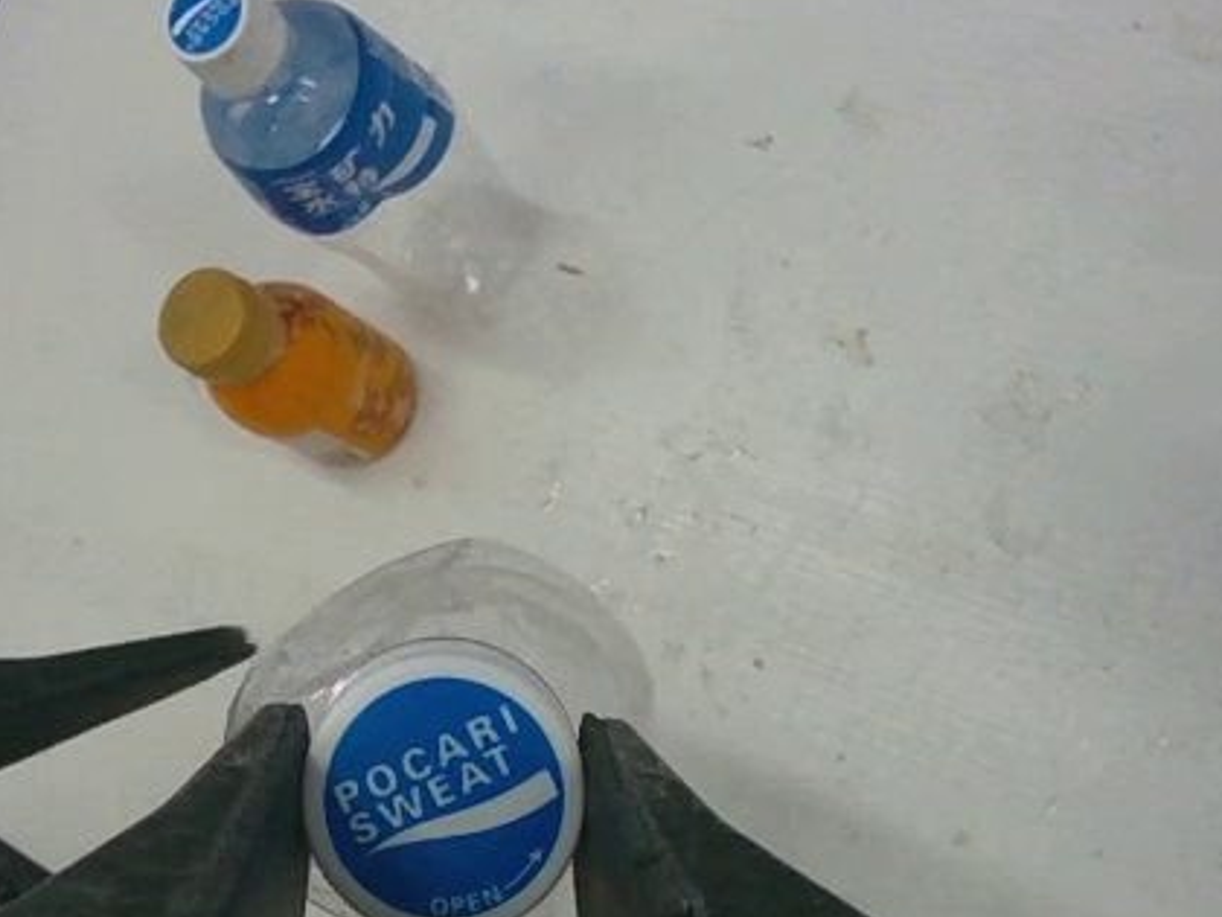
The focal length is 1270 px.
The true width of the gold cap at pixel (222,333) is 4.6 centimetres.
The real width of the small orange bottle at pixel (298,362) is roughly 6.0 centimetres.
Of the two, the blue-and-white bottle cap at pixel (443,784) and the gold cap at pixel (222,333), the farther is the gold cap.
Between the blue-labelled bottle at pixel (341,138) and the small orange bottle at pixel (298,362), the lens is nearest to the blue-labelled bottle.
